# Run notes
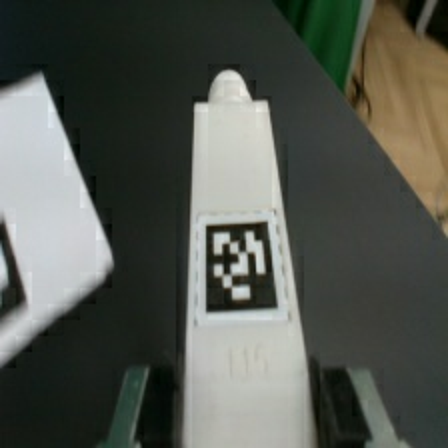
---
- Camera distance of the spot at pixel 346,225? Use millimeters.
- About 248 mm from the camera.
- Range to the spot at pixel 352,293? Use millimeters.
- 228 mm.
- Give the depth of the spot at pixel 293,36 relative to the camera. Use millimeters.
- Its depth is about 322 mm.
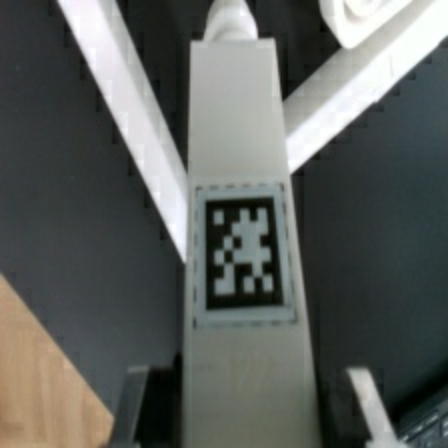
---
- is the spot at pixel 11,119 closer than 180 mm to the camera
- no
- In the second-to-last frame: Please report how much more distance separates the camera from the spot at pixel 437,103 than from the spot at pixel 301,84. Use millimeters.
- About 944 mm further away.
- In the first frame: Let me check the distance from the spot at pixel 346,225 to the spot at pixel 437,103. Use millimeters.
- Looks like 1260 mm.
